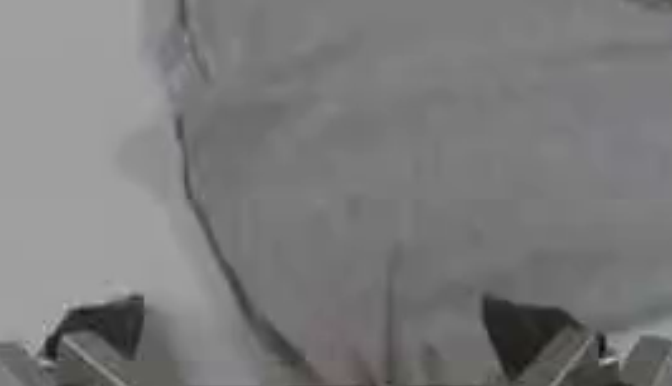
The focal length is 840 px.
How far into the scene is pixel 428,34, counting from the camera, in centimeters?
The depth is 37.5 centimeters.
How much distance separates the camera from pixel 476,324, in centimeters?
Depth: 25.7 centimeters.
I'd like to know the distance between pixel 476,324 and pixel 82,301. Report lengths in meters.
roughly 0.115 meters
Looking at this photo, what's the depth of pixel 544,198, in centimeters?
It's about 31.0 centimeters away.
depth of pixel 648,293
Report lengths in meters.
I'd say 0.287 meters.
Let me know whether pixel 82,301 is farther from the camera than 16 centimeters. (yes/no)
yes
